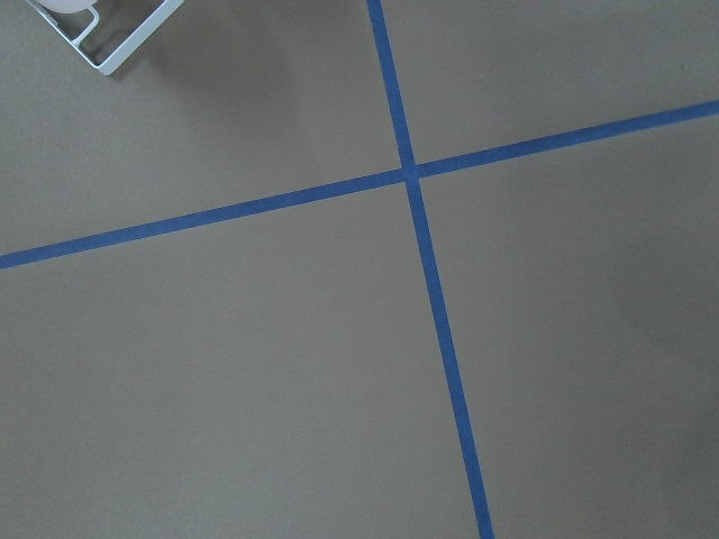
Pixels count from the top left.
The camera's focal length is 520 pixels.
The estimated depth of the surface at x=661, y=92 from the camera is 37.1 centimetres.
The surface at x=421, y=228 sits 38.0 centimetres from the camera.
Looking through the camera, the surface at x=593, y=177 is about 37.4 centimetres away.
